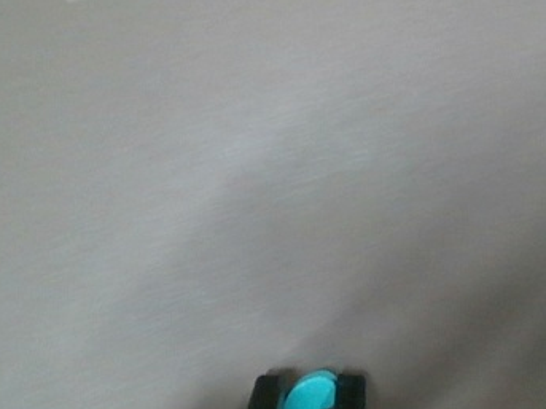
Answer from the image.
Please report the distance between the lens and the spot at (3, 67). I need it in cm. -> 18.0 cm.
I'd like the distance from the camera to the spot at (5, 285). I need it in cm. -> 17.8 cm.
Any idea how far the spot at (5, 285) is from the spot at (142, 151) in cm? -> 5.2 cm.
How much is the distance from the spot at (347, 282) to the spot at (214, 228) in cm? -> 3.9 cm.
Estimate how far the spot at (319, 257) lies from the spot at (3, 67) in the physical scene. I need it in cm. -> 10.2 cm.
